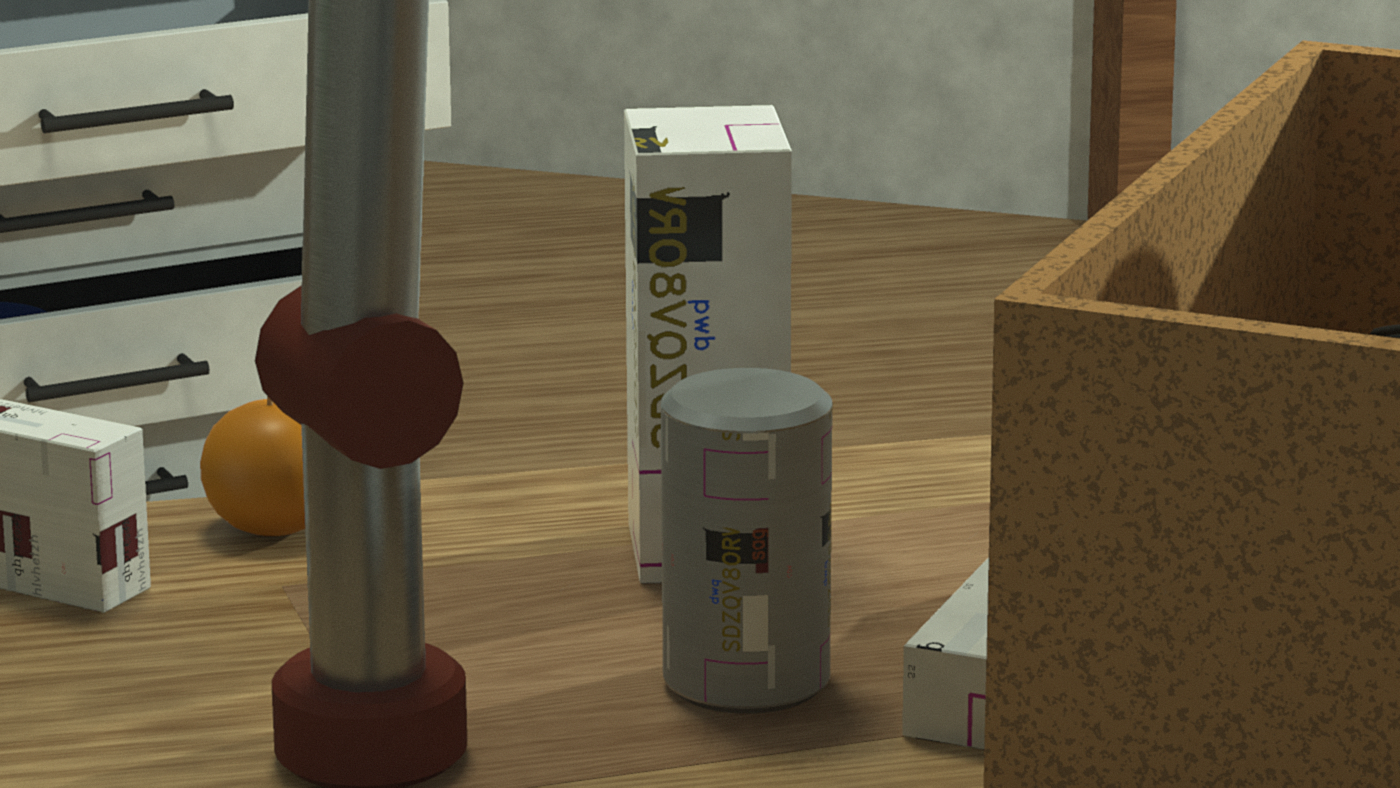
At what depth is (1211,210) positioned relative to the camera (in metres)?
1.49

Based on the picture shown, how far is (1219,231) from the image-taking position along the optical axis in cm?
150.1

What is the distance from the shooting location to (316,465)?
4.698ft

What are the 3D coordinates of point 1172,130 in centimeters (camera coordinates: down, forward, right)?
(-28.7, 427.4, 51.5)

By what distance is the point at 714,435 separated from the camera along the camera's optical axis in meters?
1.48

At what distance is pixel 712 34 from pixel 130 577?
9.289 ft

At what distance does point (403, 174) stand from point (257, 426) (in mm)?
305

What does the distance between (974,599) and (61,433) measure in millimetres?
385

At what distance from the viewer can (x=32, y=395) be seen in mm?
2910

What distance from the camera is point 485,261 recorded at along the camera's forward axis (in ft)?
13.79

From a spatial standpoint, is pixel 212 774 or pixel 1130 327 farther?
pixel 212 774

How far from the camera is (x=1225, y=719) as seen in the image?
1.31 metres

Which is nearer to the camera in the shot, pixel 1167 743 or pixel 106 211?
pixel 1167 743

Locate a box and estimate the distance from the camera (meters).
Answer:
(699, 271), 1.604 meters

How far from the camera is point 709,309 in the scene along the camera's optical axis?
1.61 m

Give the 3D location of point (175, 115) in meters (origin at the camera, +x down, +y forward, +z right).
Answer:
(-0.200, 2.809, -0.376)

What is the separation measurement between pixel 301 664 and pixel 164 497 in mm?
1637

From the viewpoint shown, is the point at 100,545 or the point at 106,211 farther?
the point at 106,211
